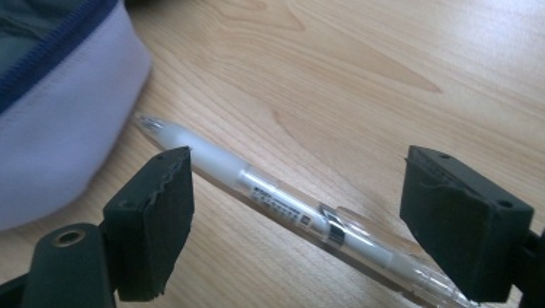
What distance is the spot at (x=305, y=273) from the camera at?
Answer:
10.9 cm
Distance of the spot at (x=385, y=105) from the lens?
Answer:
13.7 cm
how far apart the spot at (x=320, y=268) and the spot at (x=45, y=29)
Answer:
16.8 cm
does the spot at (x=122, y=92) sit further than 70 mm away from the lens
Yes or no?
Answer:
Yes
